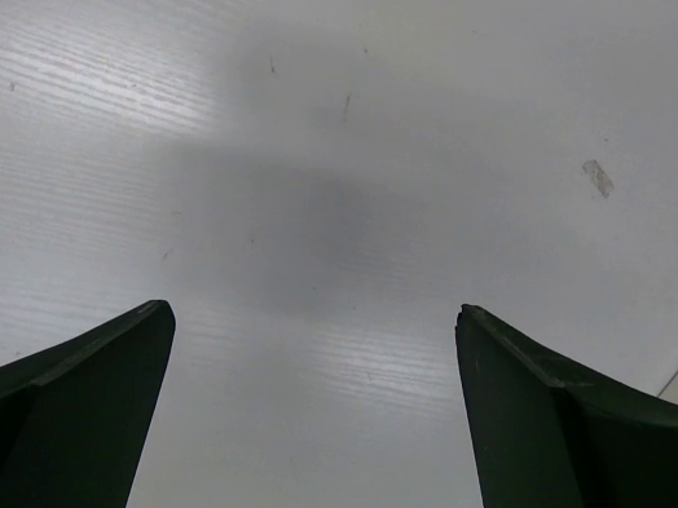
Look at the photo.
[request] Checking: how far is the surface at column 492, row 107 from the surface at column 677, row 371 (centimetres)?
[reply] 26.4
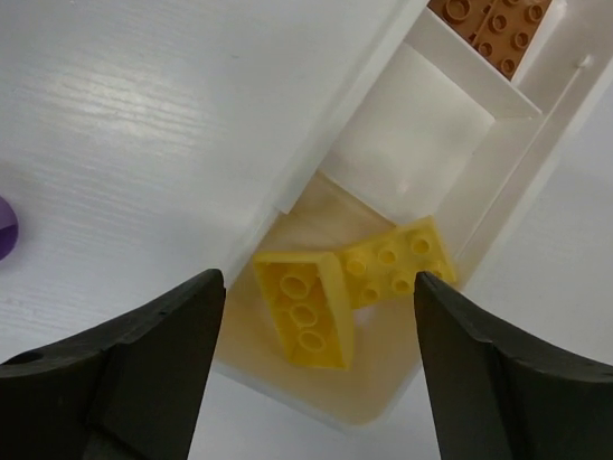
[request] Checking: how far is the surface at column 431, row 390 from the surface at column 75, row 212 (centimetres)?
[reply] 18.3
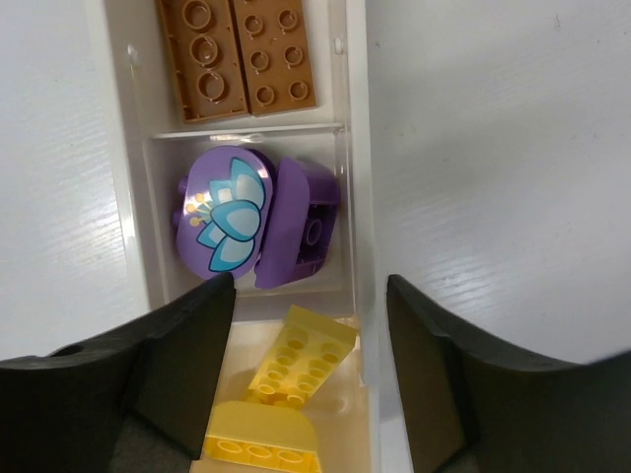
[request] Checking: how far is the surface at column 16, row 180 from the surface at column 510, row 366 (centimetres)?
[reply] 24.8
